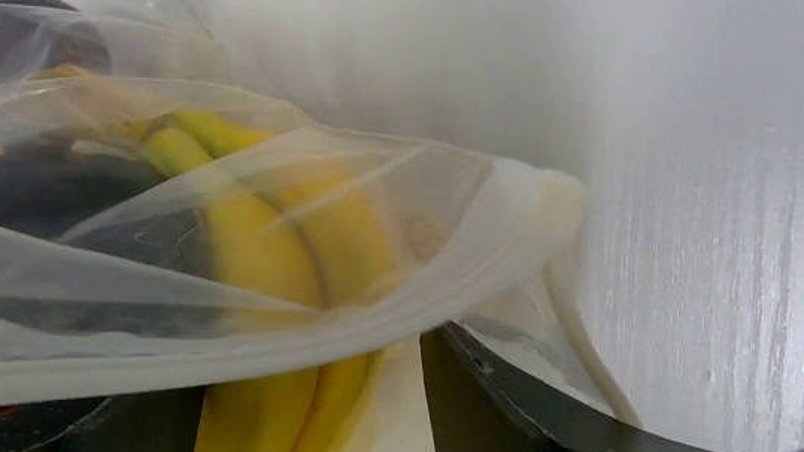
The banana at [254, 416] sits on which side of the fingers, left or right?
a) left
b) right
a) left
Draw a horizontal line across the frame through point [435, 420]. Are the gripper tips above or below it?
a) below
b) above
b) above
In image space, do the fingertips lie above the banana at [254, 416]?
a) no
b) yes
b) yes
